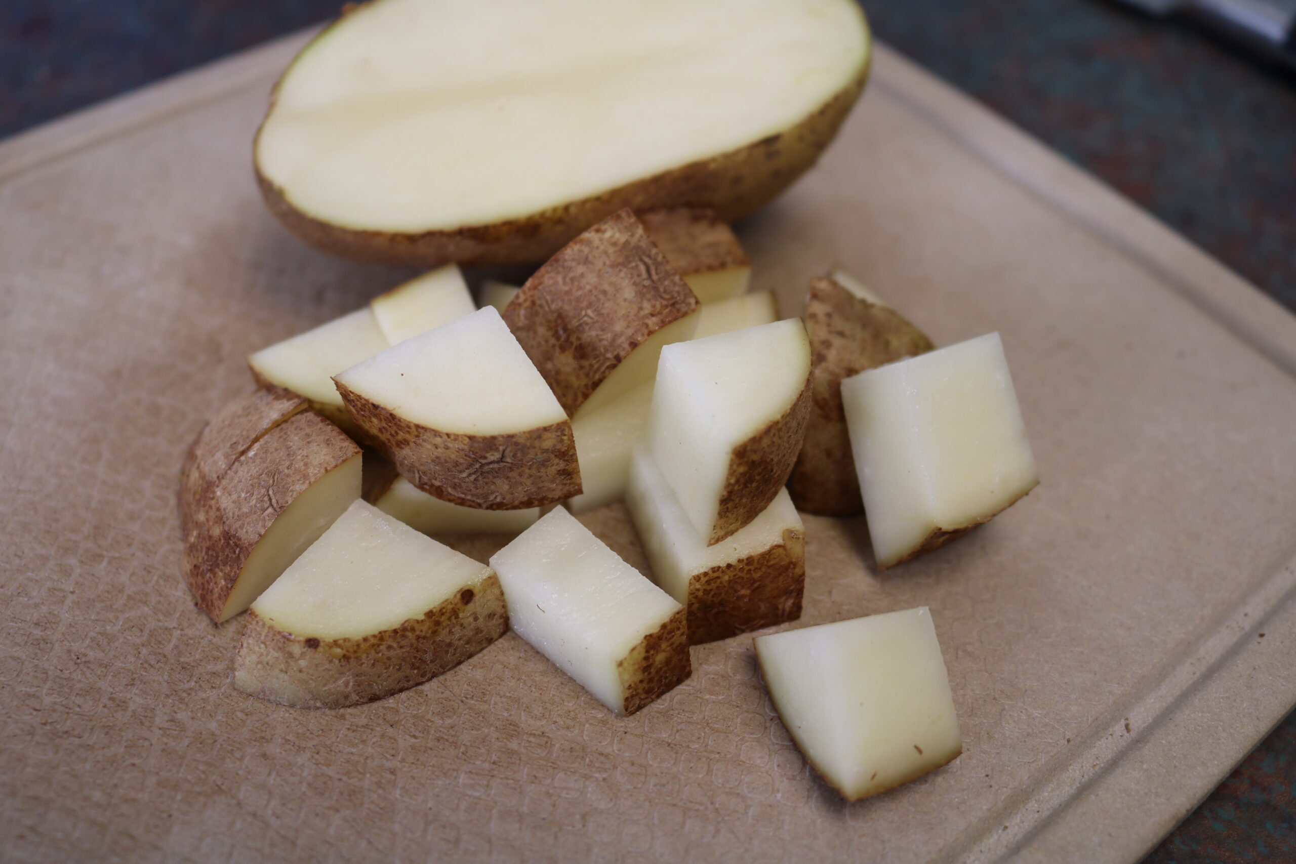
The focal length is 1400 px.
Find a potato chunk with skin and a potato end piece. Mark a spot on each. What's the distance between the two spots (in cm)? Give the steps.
Potato chunk with skin: pixel (367, 615), depth ≈ 19.1 cm
Potato end piece: pixel (368, 656), depth ≈ 19.1 cm
Gap in the image plane ≈ 0.5 cm
Depth gap = 19.1 - 19.1 = 0.0 cm
Distance = sqrt(gap in the image plane^2 + depth gap^2) = sqrt(0.5^2 + 0.0^2) = 0.5 cm
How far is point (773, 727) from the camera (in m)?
0.198
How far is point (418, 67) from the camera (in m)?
0.231
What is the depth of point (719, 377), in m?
0.194
